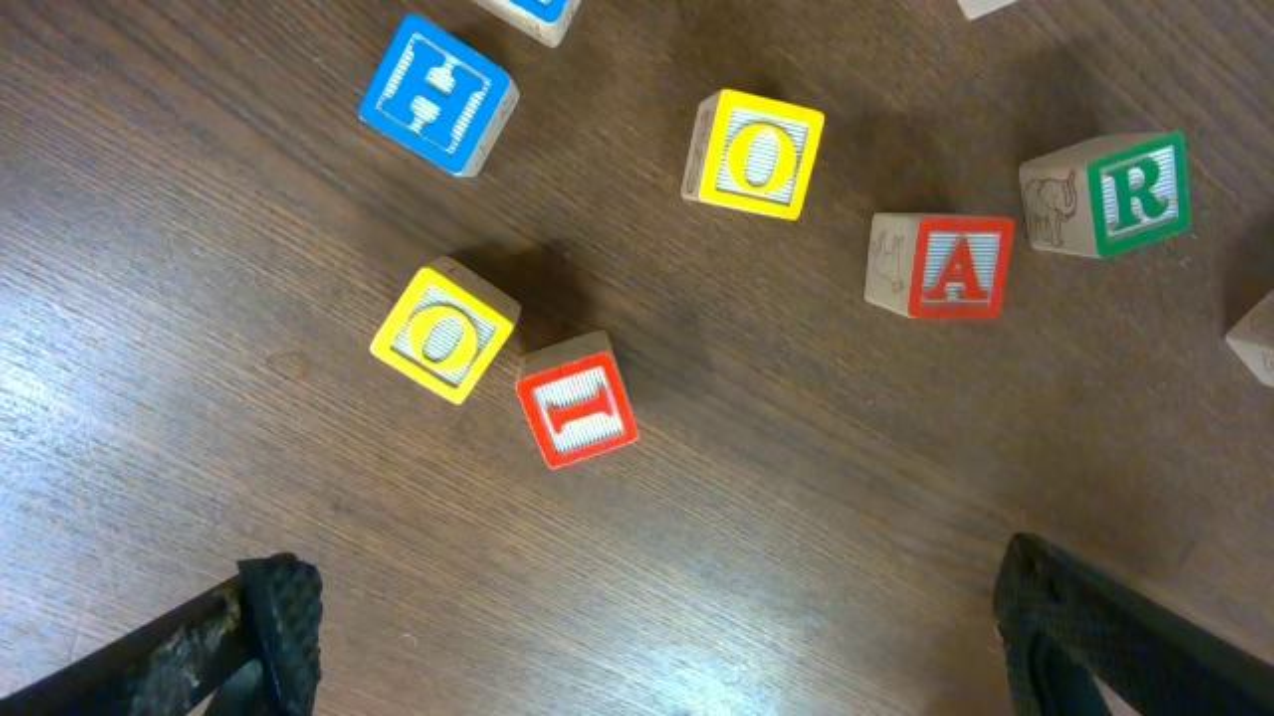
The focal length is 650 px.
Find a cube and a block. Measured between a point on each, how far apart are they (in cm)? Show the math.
Cube: pixel (1107, 187), depth ≈ 18.8 cm
Block: pixel (753, 142), depth ≈ 17.7 cm
Gap across the image ≈ 10.7 cm
Depth gap = 18.8 − 17.7 = 1.1 cm
Straight-line distance = √(gap across the image² + depth gap²) = √(10.7² + 1.1²) = 10.8 cm
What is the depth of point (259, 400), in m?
0.212
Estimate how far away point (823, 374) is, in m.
0.228
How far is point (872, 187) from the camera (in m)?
0.213
